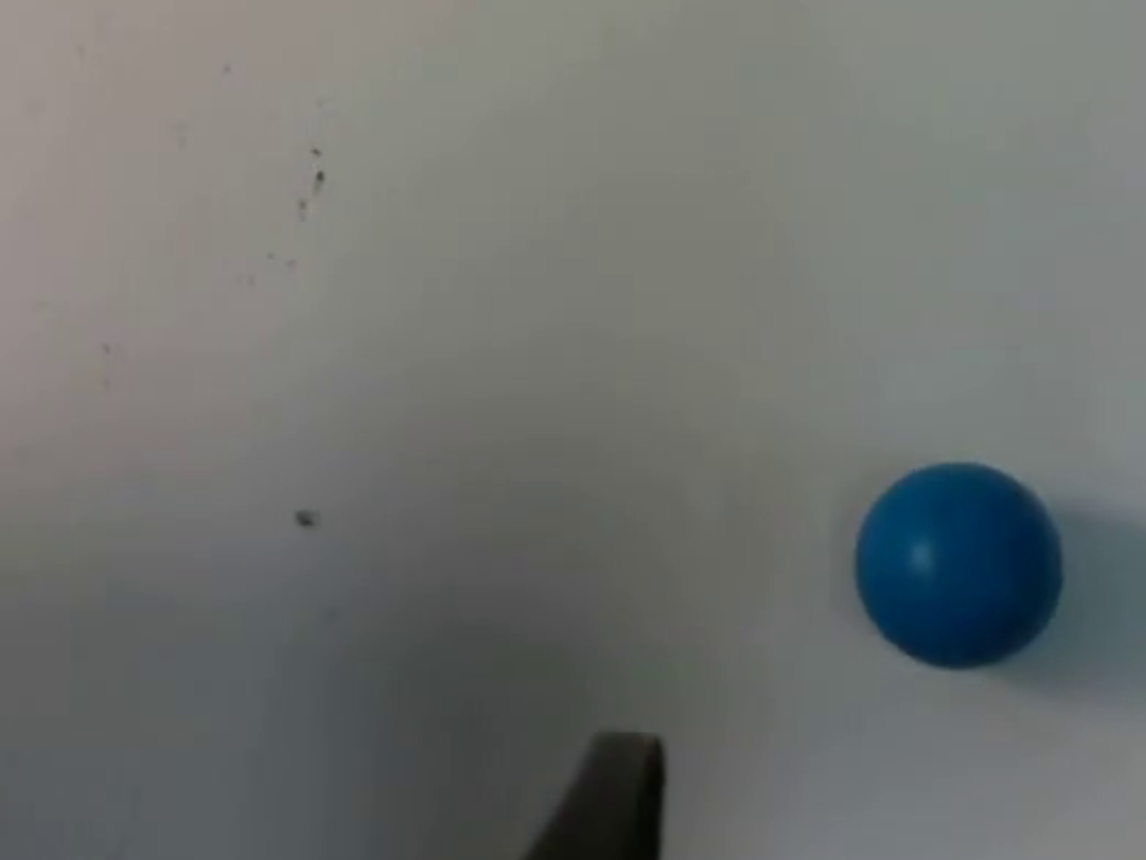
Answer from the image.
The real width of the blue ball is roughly 4.0 centimetres.
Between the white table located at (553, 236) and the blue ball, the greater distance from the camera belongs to the white table.
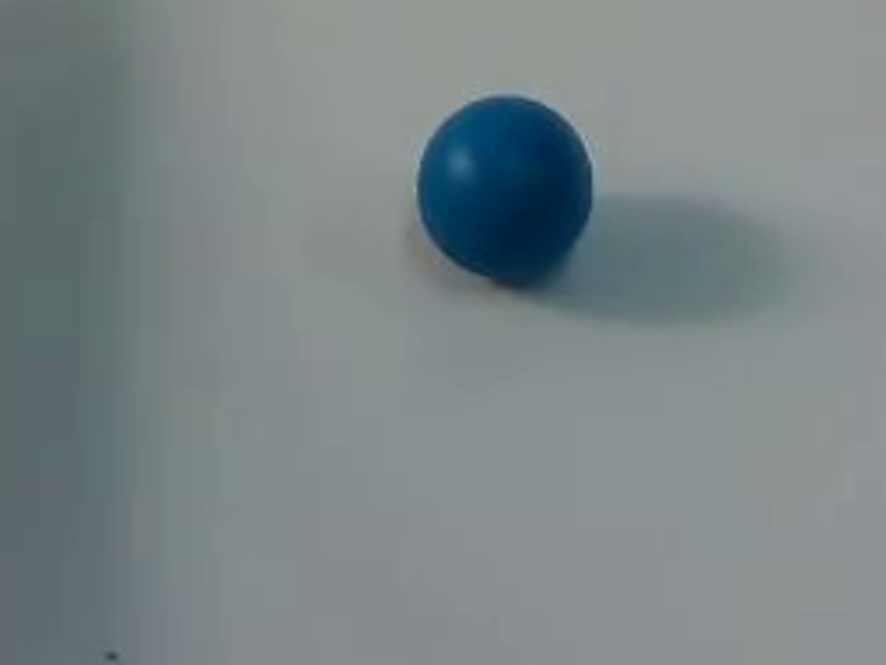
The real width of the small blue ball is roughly 4.3 centimetres.
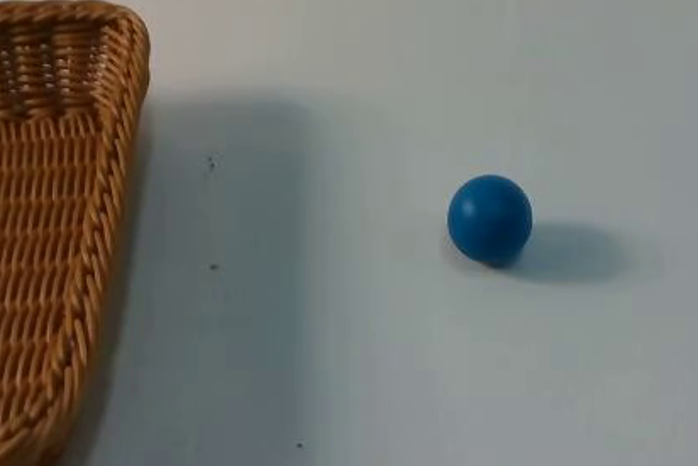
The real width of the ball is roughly 4.3 centimetres.
